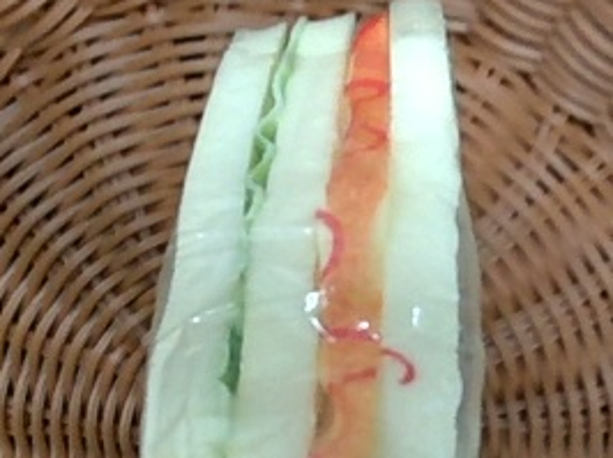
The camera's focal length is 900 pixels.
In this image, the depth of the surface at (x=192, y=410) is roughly 133 millimetres.
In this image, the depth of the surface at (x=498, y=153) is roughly 213 millimetres.
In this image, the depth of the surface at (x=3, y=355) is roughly 237 millimetres.
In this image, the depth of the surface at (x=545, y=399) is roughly 217 millimetres.
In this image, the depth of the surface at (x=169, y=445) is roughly 132 millimetres.
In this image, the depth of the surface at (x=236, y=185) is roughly 153 millimetres.
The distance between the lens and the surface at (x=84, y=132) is 227 millimetres.
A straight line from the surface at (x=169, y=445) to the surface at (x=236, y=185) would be 45 millimetres long.
